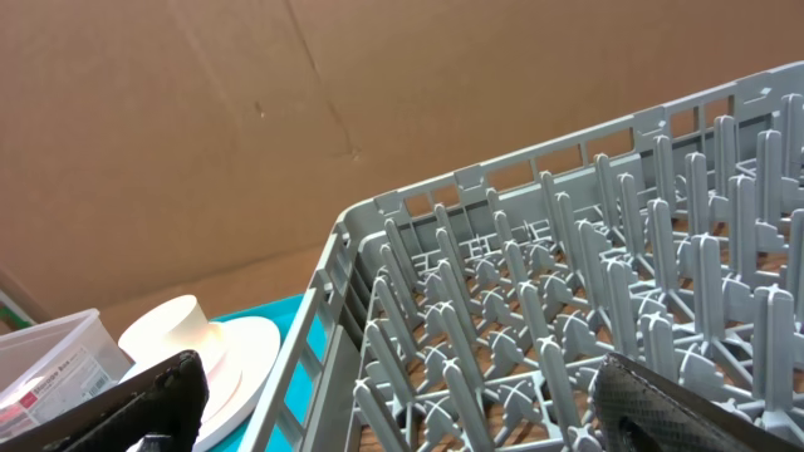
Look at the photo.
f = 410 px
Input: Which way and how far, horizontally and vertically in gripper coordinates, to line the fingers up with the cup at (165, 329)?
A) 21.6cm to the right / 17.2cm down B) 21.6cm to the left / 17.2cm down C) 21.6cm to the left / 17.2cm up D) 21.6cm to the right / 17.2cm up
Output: B
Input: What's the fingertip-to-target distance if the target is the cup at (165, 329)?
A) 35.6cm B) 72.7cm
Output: A
